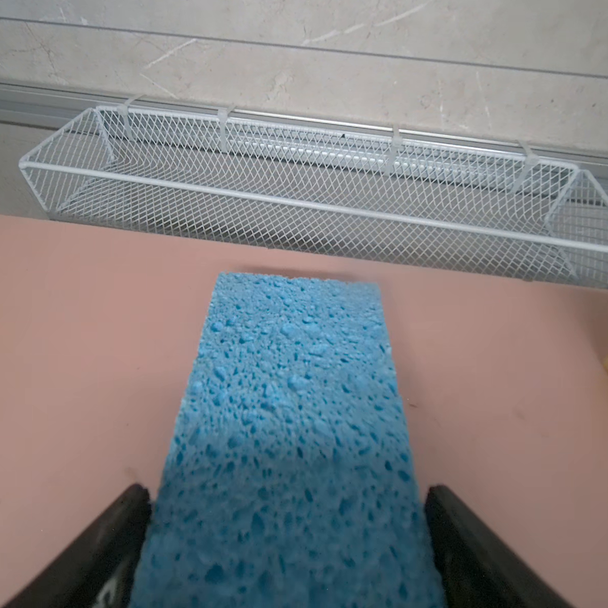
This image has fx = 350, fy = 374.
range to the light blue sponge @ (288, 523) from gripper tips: 0.3 inches
